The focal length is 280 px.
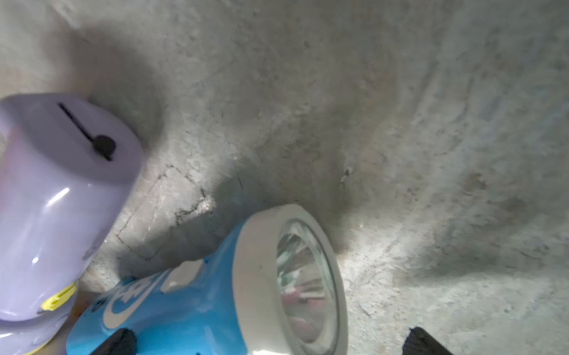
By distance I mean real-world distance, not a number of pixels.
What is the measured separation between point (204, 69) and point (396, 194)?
0.07 metres

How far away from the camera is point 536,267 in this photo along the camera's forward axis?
10.1 cm

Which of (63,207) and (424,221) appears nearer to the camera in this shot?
(63,207)

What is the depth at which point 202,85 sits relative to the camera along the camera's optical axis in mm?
88

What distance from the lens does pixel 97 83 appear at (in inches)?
3.65

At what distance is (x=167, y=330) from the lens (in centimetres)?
8.2

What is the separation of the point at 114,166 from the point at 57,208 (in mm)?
20

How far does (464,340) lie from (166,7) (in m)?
0.16

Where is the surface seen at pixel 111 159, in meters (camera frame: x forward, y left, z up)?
(0.081, 0.053, 0.005)

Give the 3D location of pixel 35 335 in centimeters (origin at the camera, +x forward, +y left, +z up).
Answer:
(11.0, 10.7, -6.4)

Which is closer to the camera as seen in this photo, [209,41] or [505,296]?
[209,41]

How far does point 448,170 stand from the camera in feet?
0.29

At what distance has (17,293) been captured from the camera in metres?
0.10

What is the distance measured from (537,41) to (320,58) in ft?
0.17

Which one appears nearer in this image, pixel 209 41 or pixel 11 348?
pixel 209 41

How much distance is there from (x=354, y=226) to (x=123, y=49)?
0.313 feet

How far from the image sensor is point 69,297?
0.364 ft

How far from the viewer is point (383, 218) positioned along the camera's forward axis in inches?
3.92

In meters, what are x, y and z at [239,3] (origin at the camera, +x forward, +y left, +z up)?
(0.077, 0.013, 0.044)

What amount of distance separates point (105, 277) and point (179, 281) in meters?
0.08

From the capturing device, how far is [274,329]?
0.211 ft
